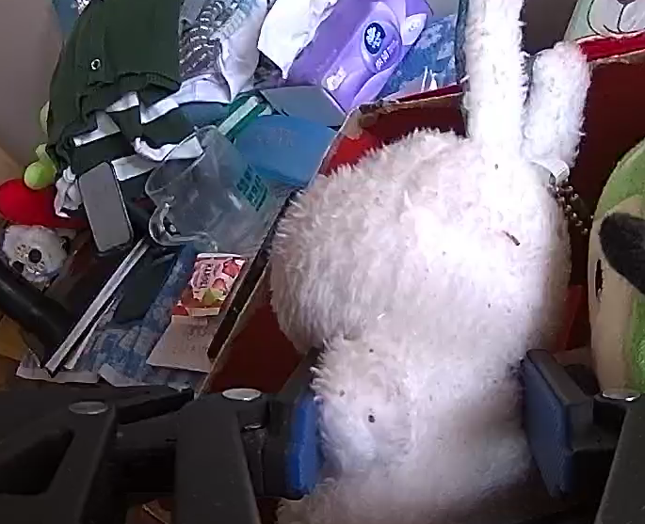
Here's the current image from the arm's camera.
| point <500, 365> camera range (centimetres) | 12.4 |
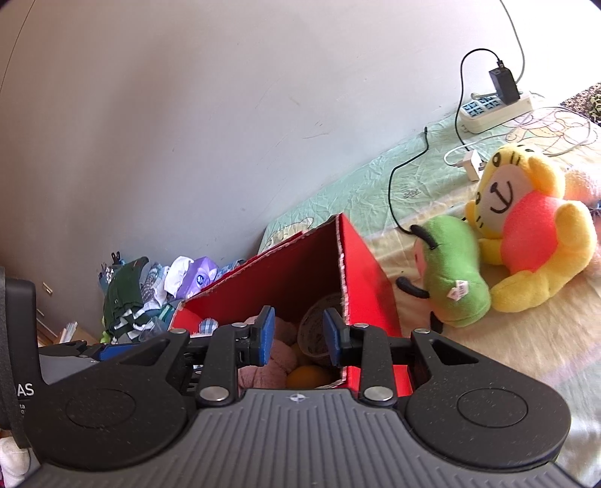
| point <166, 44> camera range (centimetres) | 48.5 |
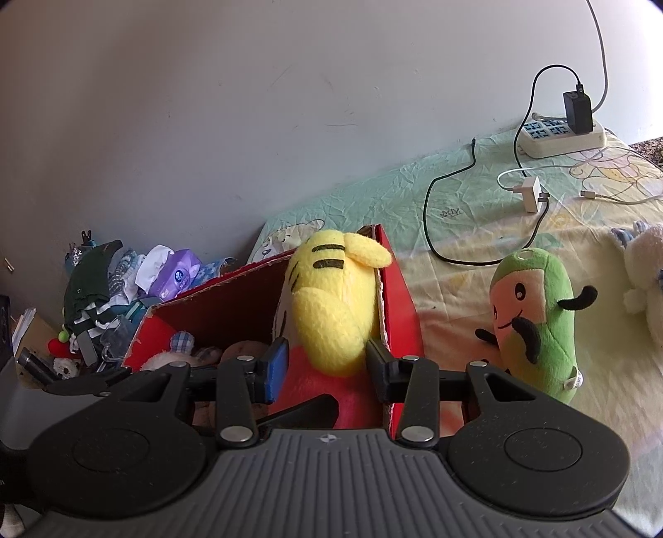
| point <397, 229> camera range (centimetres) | 44.4 |
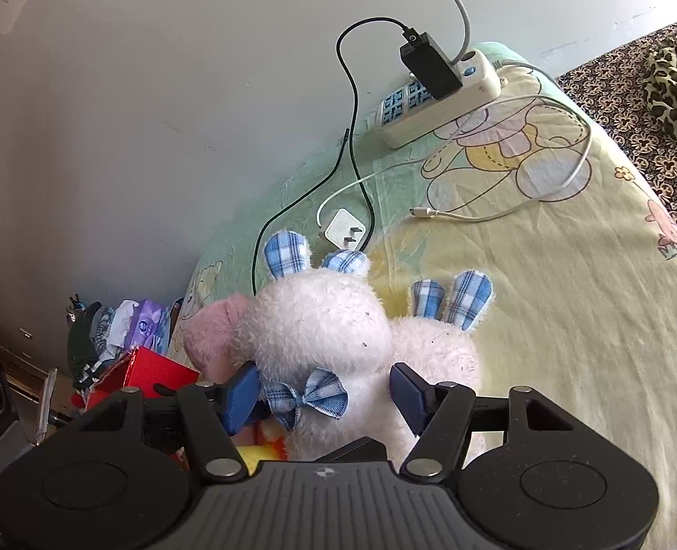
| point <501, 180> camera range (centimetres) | 25.9 |
